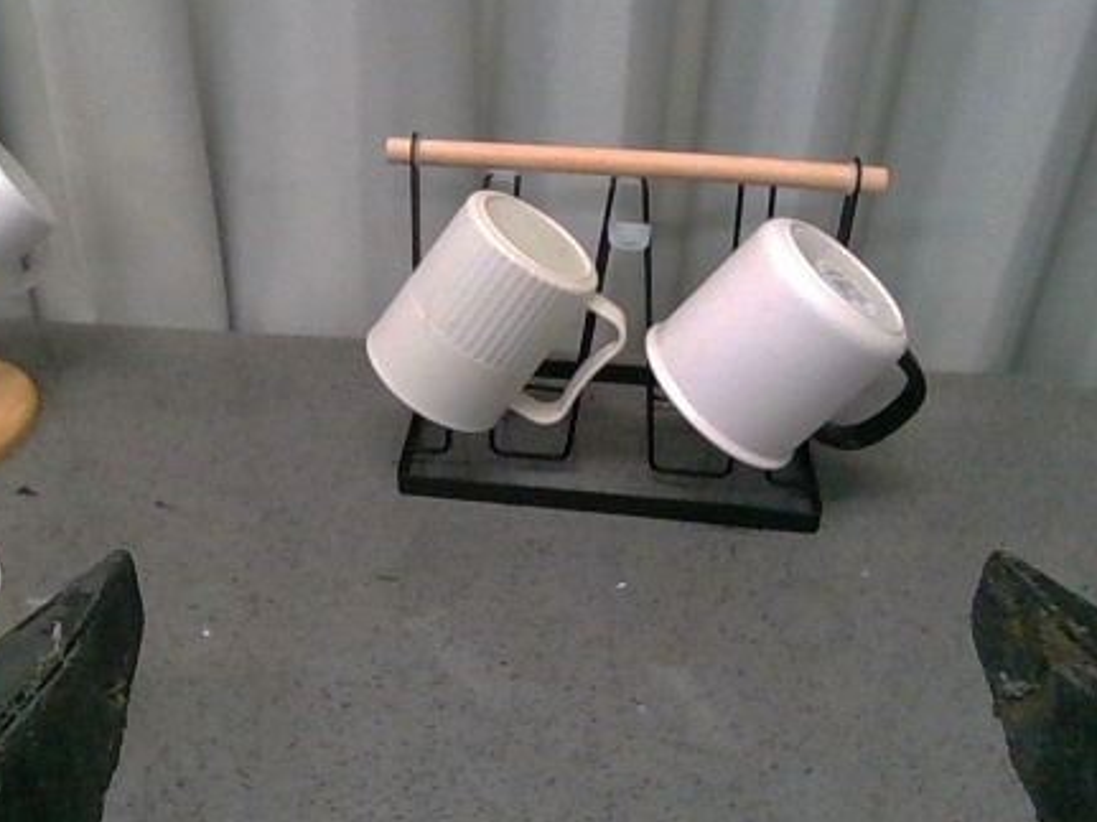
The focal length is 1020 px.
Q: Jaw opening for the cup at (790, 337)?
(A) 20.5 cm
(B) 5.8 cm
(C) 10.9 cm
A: C
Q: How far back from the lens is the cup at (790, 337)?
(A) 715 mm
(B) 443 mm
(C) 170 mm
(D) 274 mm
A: B
